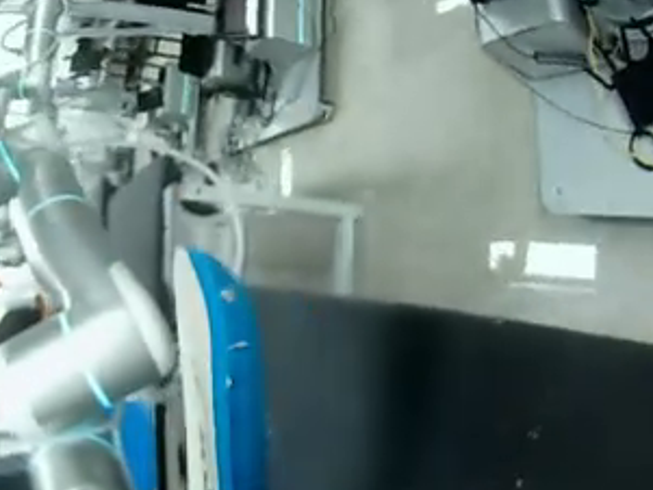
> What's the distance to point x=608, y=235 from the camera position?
It's about 88.9 centimetres away.
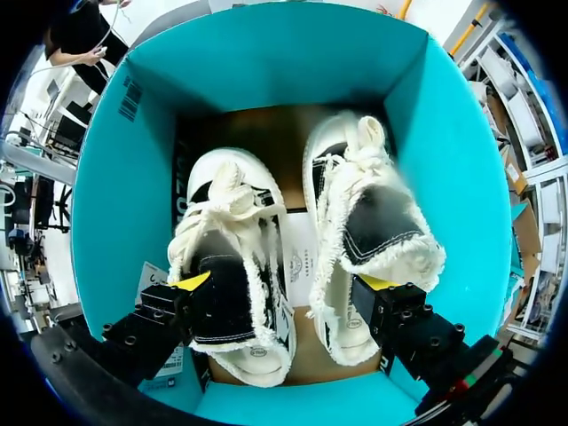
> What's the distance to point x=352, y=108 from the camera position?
It's about 20.9 centimetres away.
